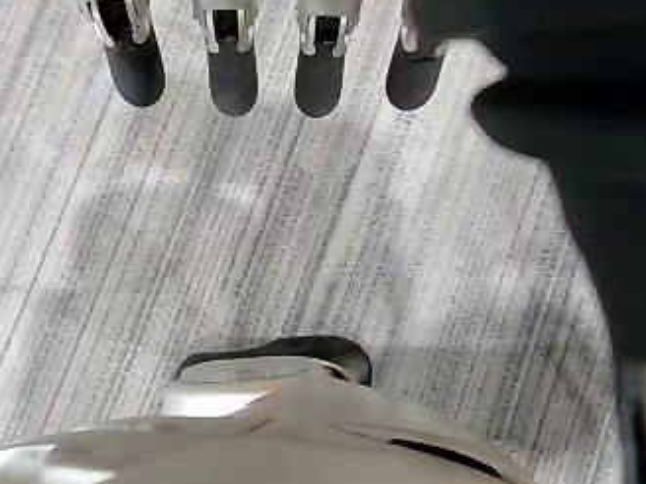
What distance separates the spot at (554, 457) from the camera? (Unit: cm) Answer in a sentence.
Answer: The spot at (554, 457) sits about 54.7 cm away.
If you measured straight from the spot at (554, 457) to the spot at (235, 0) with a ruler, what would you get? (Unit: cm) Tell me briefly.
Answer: 51.7 cm or so.
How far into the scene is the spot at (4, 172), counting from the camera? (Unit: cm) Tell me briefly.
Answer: 49.8 cm.
